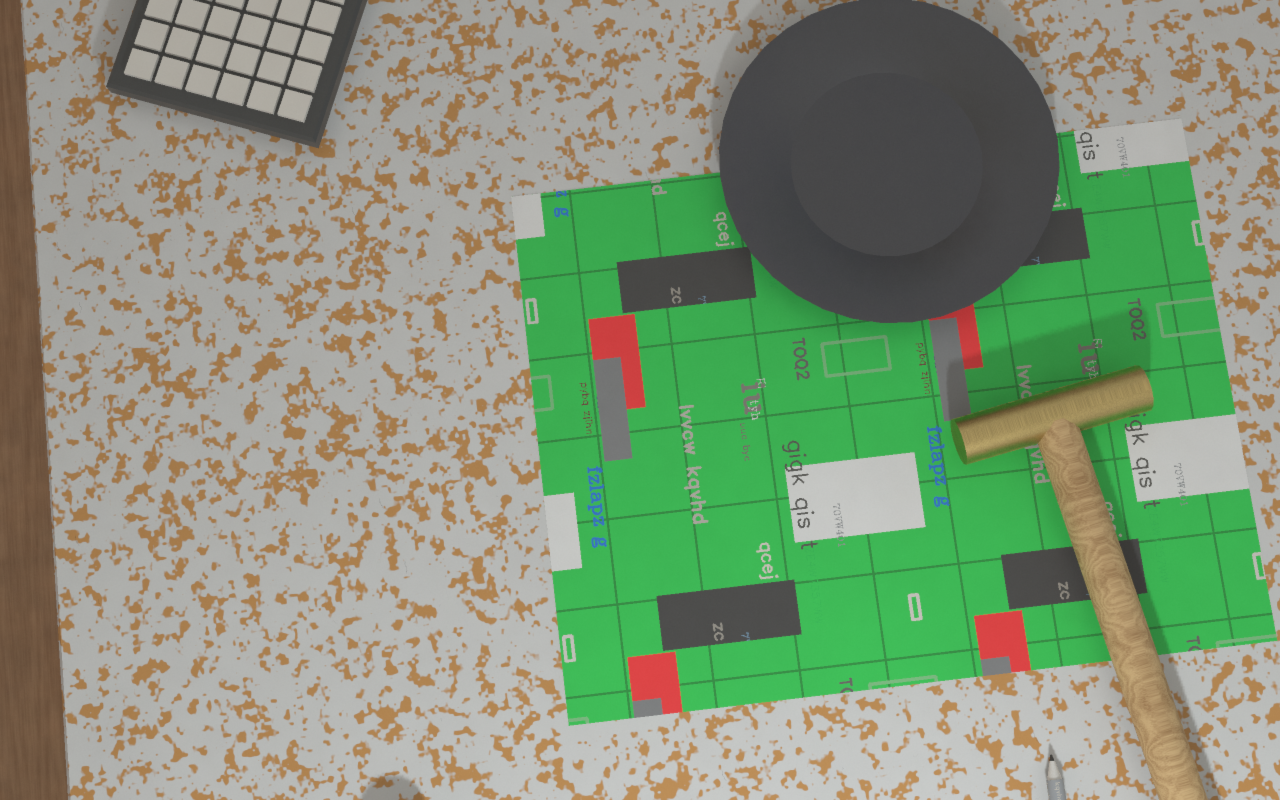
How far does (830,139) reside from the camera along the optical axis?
3.478 feet

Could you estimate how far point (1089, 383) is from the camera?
101.3 cm

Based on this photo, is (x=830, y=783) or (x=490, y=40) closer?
(x=830, y=783)

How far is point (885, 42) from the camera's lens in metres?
1.064

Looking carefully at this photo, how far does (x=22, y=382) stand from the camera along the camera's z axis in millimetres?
1907

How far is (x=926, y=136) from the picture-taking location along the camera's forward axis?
1.060 meters

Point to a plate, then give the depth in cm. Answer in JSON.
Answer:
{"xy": [889, 160], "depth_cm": 105.7}

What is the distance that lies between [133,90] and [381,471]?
0.271m

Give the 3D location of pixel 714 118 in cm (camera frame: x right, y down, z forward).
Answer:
(4.4, -16.7, 106.8)

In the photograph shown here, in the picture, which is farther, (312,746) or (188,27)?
(188,27)

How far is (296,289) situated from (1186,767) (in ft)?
1.856

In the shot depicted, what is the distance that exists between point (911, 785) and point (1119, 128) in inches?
15.83

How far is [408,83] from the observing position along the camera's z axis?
1074 millimetres

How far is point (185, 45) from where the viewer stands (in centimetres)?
106.2

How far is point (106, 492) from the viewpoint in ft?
3.379

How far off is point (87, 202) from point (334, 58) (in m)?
0.169

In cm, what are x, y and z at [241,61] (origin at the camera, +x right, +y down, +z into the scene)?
(-23.4, -19.9, 106.0)

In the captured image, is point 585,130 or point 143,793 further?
point 585,130
